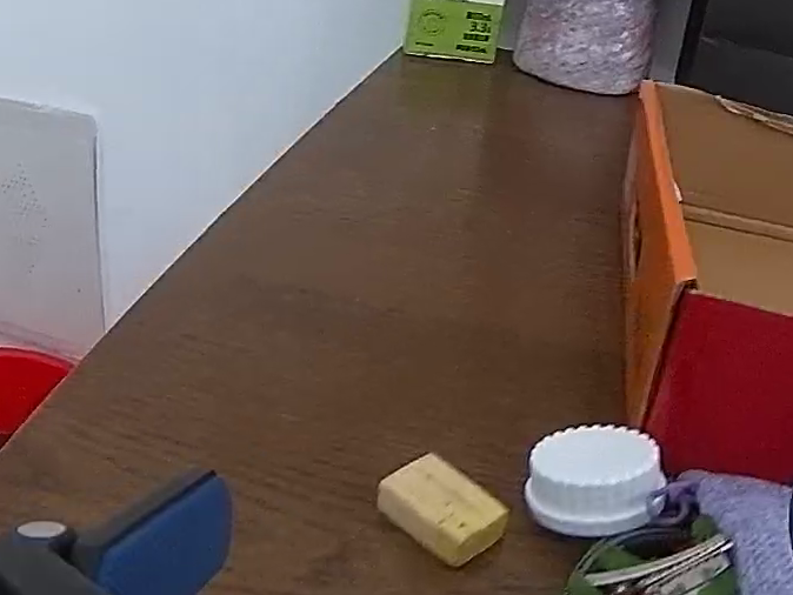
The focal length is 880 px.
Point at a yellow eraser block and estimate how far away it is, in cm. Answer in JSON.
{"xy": [450, 515], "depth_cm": 23.5}
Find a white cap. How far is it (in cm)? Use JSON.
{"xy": [593, 483], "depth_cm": 24.2}
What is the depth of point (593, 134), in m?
0.58
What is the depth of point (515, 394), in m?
0.31
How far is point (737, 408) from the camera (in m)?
0.26
